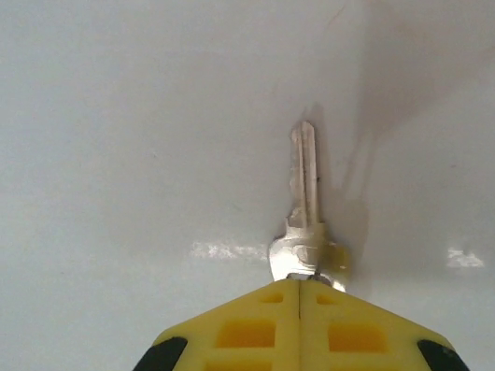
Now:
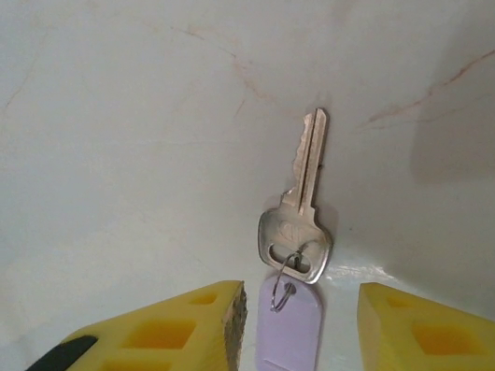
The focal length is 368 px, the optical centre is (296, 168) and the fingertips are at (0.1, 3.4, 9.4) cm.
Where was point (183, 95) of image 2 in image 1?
out of view
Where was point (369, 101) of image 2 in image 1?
out of view
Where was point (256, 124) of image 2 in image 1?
[356, 39]
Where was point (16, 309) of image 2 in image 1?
out of view
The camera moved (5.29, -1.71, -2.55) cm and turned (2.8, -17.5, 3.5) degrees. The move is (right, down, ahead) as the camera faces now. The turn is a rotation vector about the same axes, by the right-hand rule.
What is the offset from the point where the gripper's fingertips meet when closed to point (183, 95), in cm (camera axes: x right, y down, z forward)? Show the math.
In image 1: out of view, so can't triangulate
Depth ≈ 12.1 cm
Right of the camera = (x - centre x) * depth / focal length = (183 - 296) * 12.1 / 368 = -3.7 cm
Down from the camera = (y - centre y) * depth / focal length = (95 - 168) * 12.1 / 368 = -2.4 cm
From the fingertips = (right, down, depth) - fingertips = (-3.7, -2.4, 12.1) - (0.1, 3.4, 9.4) = (-3.8, -5.8, 2.7) cm
Between the fingers? no
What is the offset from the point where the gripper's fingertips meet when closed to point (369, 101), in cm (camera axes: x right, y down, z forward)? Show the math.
In image 1: out of view, so can't triangulate
Depth ≈ 9.5 cm
Right of the camera = (x - centre x) * depth / focal length = (369 - 296) * 9.5 / 368 = 1.9 cm
Down from the camera = (y - centre y) * depth / focal length = (101 - 168) * 9.5 / 368 = -1.7 cm
From the fingertips = (right, down, depth) - fingertips = (1.9, -1.7, 9.5) - (0.1, 3.4, 9.4) = (1.8, -5.1, 0.1) cm
Between the fingers? no
